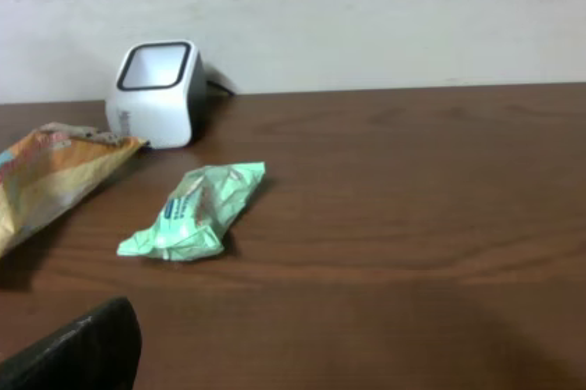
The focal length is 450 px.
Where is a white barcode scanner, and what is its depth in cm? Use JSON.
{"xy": [155, 106], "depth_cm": 47.0}
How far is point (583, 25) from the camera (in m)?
0.557
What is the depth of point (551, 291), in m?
0.300
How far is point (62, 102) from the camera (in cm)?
62.6
